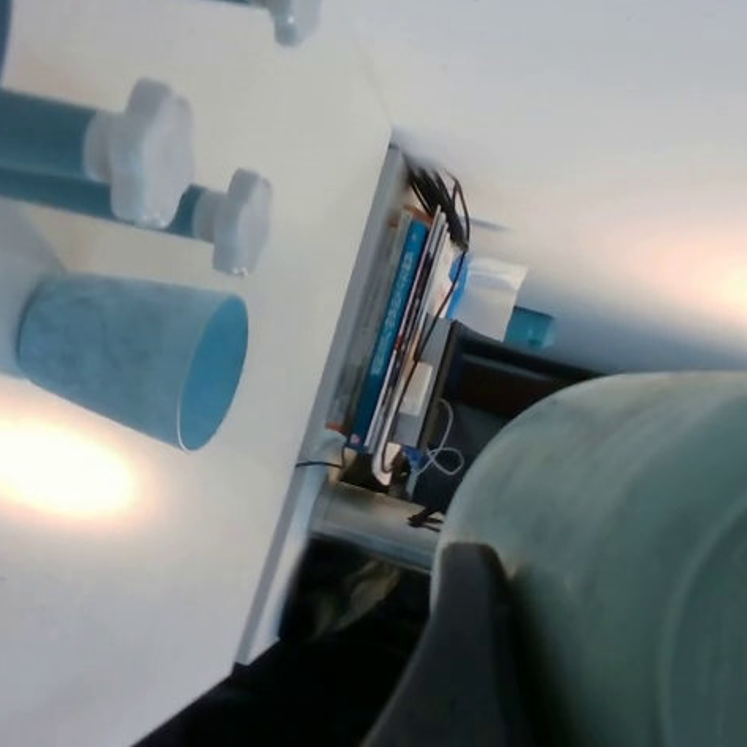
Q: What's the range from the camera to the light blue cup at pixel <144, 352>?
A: The light blue cup at pixel <144, 352> sits about 0.30 m away.
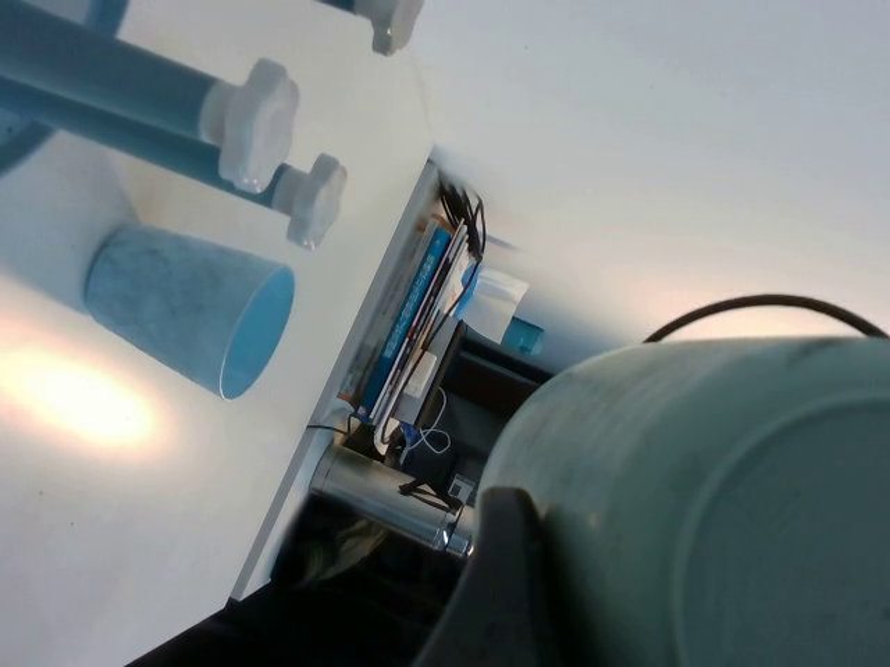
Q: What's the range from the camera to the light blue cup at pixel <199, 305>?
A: The light blue cup at pixel <199, 305> sits about 0.30 m away.
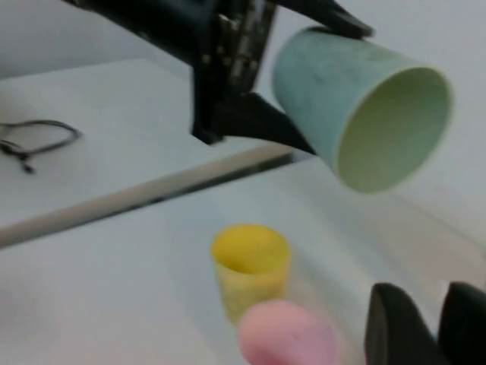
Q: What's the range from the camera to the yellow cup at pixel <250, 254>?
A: The yellow cup at pixel <250, 254> sits about 0.49 m away.
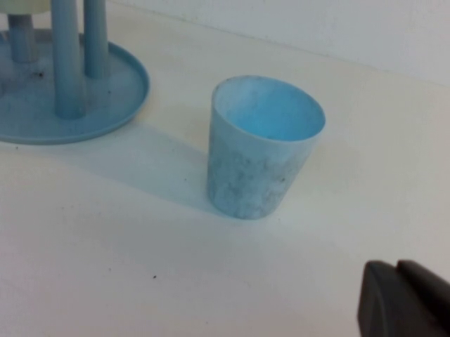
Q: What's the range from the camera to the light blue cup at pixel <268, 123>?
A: The light blue cup at pixel <268, 123> sits about 0.33 m away.
